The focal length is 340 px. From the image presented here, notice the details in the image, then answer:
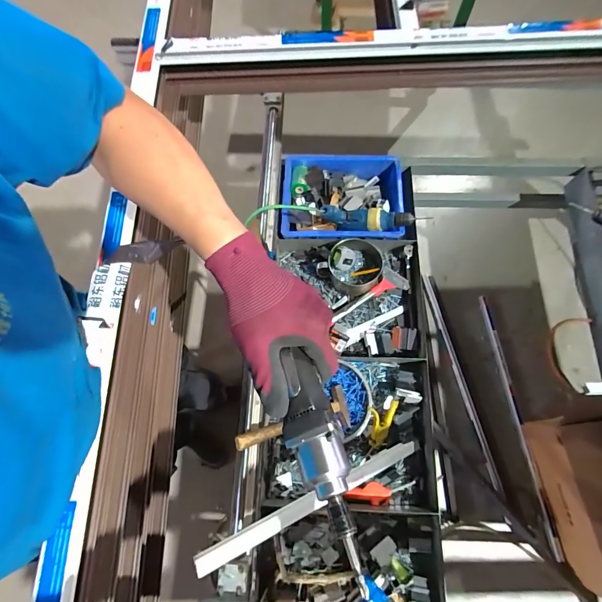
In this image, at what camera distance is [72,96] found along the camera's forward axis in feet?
0.886

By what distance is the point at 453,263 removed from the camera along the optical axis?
1.610 m

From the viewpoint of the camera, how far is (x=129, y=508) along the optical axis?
1.501ft

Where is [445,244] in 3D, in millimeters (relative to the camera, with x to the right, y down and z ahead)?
(690, -270, 1617)

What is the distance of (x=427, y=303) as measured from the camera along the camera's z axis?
1480 millimetres

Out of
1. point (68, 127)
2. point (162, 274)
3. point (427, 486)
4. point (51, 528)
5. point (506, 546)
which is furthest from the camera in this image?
point (506, 546)

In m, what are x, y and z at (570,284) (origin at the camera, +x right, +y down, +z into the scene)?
(1.242, -0.075, 1.559)

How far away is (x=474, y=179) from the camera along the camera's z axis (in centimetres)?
176.5

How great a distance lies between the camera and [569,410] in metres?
1.234

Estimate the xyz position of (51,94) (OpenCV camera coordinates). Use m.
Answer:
(-0.188, -0.155, 0.255)

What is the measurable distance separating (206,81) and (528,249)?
1.486 m

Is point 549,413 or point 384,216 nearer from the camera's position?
point 384,216

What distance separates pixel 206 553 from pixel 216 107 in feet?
5.266

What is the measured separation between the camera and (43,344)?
257 mm

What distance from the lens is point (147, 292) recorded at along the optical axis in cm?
50.5

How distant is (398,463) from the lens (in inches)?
32.71

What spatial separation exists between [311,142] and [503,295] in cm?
124.1

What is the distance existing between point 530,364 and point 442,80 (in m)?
1.256

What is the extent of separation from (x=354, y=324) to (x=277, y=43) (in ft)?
2.158

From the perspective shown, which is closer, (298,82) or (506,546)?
(298,82)

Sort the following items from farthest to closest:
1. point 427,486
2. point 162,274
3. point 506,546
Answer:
point 506,546
point 427,486
point 162,274

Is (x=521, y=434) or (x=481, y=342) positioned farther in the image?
(x=481, y=342)

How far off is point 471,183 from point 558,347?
2.963 ft
